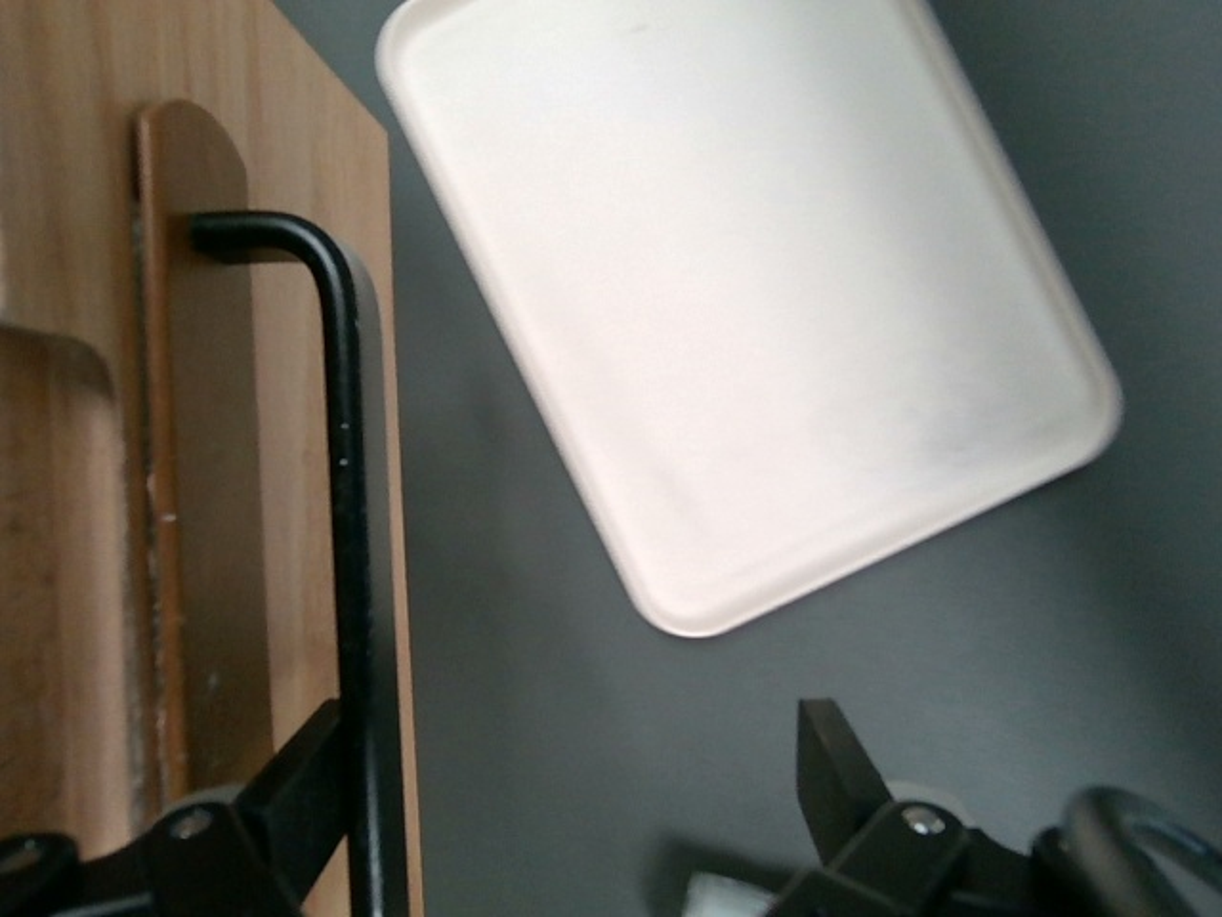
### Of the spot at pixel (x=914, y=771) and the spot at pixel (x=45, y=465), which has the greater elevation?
the spot at pixel (x=45, y=465)

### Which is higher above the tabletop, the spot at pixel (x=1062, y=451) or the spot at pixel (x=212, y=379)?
the spot at pixel (x=212, y=379)

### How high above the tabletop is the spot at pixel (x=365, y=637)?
27.7 centimetres

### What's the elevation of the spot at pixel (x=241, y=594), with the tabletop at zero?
26.0 centimetres

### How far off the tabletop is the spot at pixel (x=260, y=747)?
25.9 centimetres

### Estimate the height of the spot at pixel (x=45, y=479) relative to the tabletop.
28.1 centimetres

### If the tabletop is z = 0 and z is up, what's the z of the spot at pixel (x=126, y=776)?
28.2 centimetres

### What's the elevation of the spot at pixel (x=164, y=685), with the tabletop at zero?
28.2 centimetres

